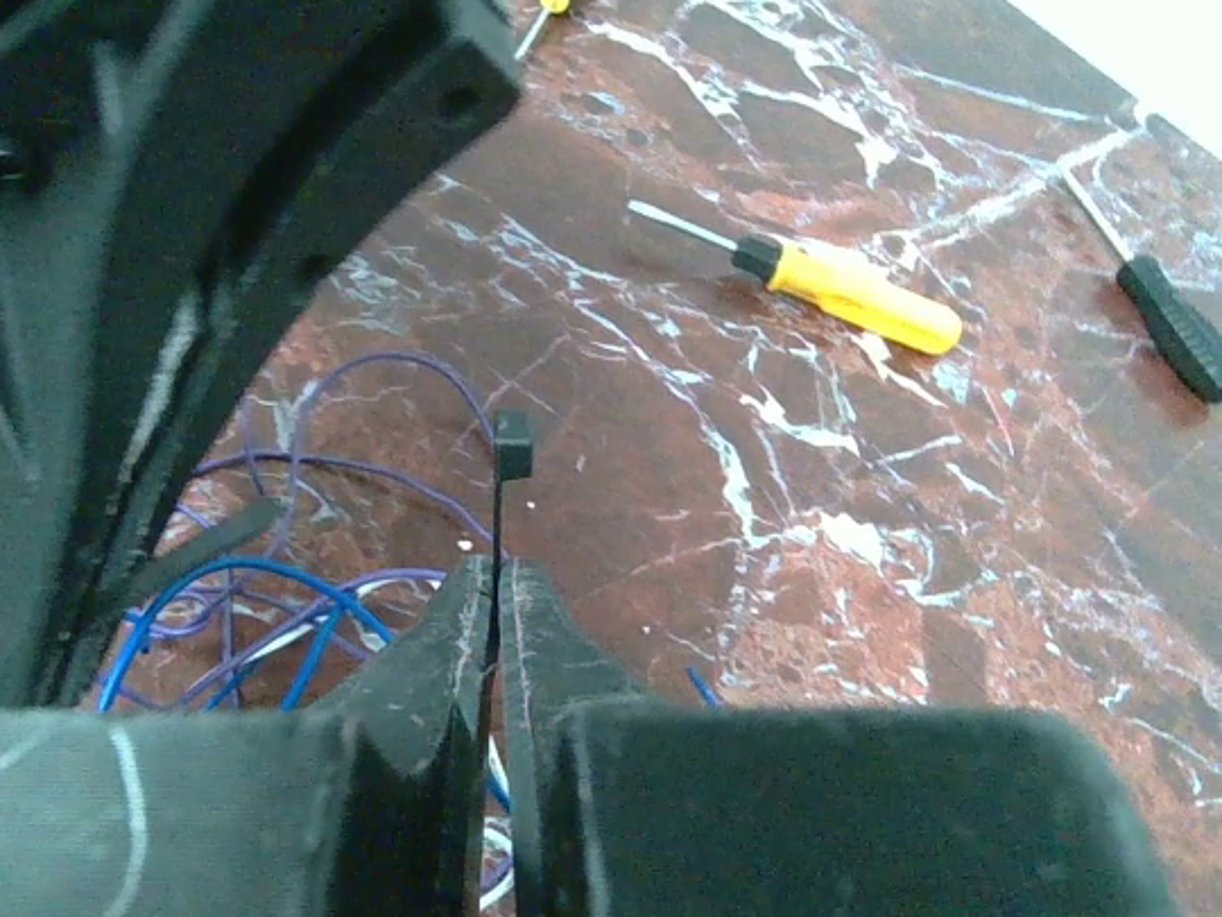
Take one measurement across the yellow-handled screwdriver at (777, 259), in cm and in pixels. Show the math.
Real size ≈ 12.7 cm
Edge pixels: (638, 202), (958, 334)
Apparent size = √((958 − 638)² + (334 − 202)²) = 346 px
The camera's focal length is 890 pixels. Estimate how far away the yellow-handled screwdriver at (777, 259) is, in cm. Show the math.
Distance from the camera = focal length × real size / apparent size = 890 × 12.7 / 346 = 32.7 cm
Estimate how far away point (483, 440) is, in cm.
27.2
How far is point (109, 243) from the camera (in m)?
0.108
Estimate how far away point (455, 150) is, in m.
0.132
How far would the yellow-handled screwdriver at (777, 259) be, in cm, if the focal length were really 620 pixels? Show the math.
Distance from the camera = focal length × real size / apparent size = 620 × 12.7 / 346 = 22.8 cm
